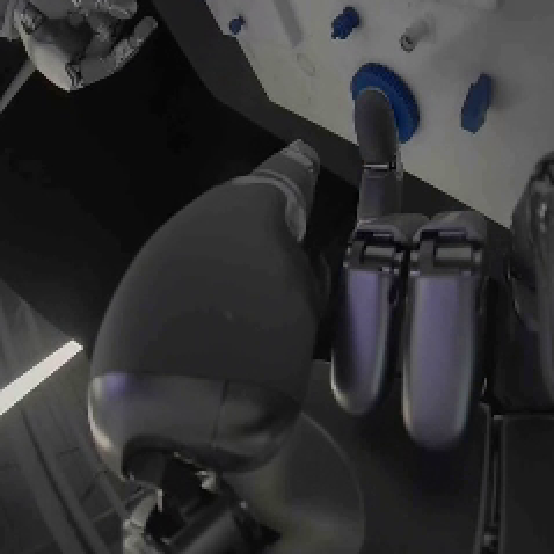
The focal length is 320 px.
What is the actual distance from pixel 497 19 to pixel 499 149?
7.7cm

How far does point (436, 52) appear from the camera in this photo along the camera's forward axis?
145 millimetres

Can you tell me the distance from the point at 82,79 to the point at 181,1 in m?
0.23

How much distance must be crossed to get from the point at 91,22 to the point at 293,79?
226mm

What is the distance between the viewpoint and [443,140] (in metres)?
0.20

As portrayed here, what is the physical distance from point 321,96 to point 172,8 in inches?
14.36

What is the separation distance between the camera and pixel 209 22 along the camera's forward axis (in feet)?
1.24

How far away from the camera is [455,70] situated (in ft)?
0.47

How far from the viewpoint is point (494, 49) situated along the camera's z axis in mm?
113

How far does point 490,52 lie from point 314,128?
270mm

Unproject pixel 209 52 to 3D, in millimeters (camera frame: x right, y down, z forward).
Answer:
(-125, -300, 471)

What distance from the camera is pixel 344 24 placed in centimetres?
17.3

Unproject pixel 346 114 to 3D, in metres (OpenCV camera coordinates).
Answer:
(0.066, -0.125, 0.278)

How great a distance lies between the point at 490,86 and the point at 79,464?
2909 millimetres

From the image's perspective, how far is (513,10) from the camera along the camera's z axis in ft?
0.30

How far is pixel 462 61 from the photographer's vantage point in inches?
5.33

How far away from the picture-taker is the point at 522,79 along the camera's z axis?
0.367ft

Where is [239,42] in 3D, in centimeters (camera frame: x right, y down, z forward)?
(-5.4, -23.4, 34.9)
